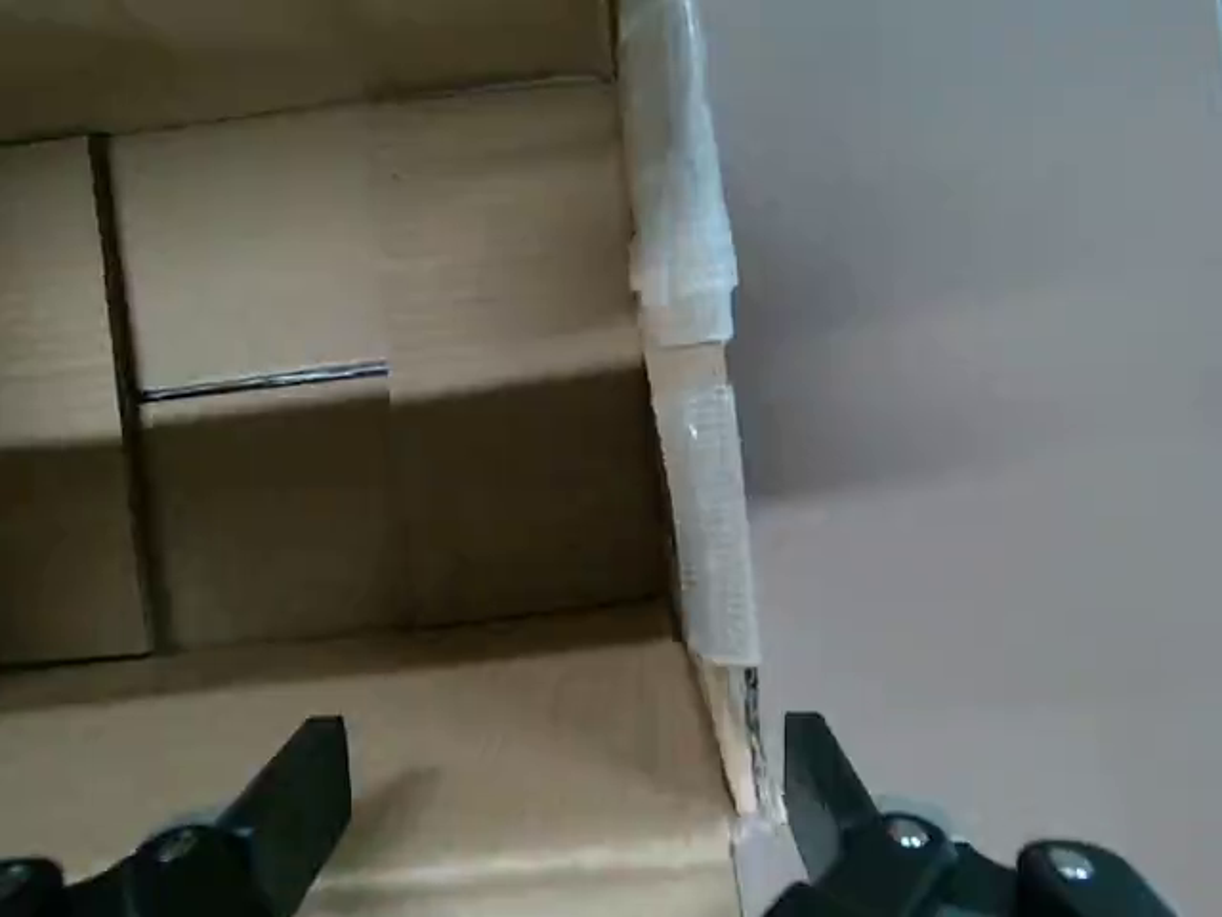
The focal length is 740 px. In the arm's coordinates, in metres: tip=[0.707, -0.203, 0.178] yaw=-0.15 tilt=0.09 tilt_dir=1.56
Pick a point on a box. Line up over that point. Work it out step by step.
Box: at (371, 428)
Going straight down, the gripper lands at: (600, 582)
Offset right in the picture ≈ -0.097 m
Offset up in the picture ≈ 0.065 m
Picture right, in the arm's axes = (cos(yaw), sin(yaw)) = (cos(-0.15), sin(-0.15)) = (0.989, -0.149)
Picture up, in the arm's axes = (-sin(yaw), cos(yaw)) = (0.149, 0.989)
Move = offset right · picture right + offset up · picture up = -0.097 · (0.989, -0.149) + 0.065 · (0.149, 0.989) = (-0.086, 0.079) m
Goal = tip + move = (0.707, -0.203) + (-0.086, 0.079) = (0.621, -0.124) m
Length of the move = √((-0.086)² + 0.079²) = 0.117 m
Already lined up (within 0.02 m)? 0.117 ≥ 0.02, so no
